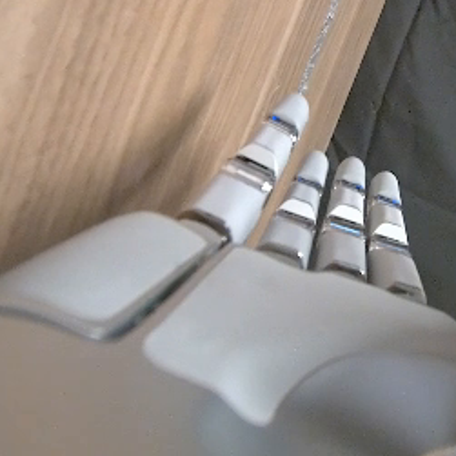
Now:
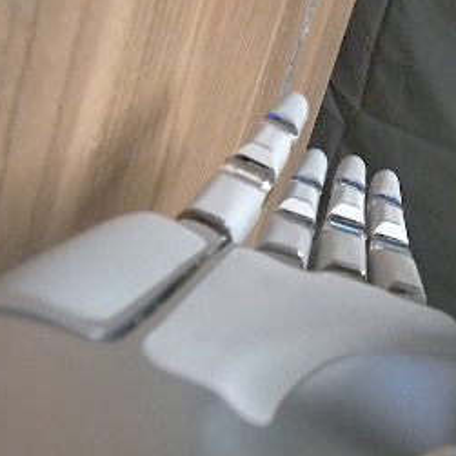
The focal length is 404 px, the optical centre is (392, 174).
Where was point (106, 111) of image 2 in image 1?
out of view
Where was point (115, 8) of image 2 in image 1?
out of view
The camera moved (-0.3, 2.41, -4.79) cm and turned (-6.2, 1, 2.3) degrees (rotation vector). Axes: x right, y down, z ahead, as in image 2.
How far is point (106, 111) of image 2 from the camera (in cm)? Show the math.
In image 1: out of view, so can't triangulate
Depth ≈ 15.3 cm
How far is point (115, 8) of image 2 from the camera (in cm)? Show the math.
In image 1: out of view, so can't triangulate
Depth ≈ 13.9 cm
